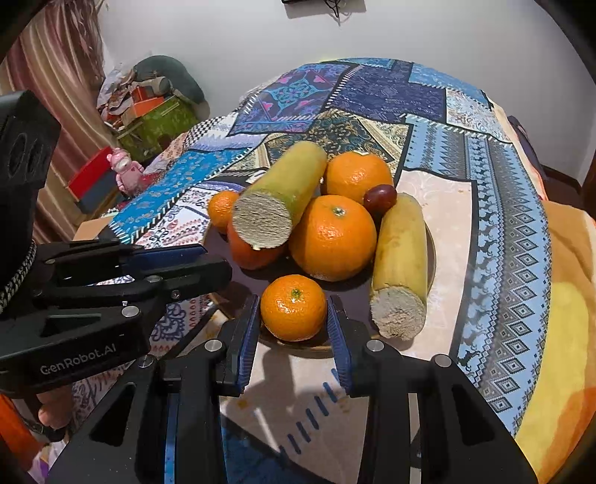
pixel (297, 403) or pixel (396, 96) in front: pixel (297, 403)
pixel (176, 118) or pixel (284, 361) in front: pixel (284, 361)
pixel (342, 318) or pixel (339, 122) in front: pixel (342, 318)
pixel (223, 91) distance to camera: 122.2 centimeters
d(pixel (176, 118), pixel (223, 91)): 36.4 centimeters
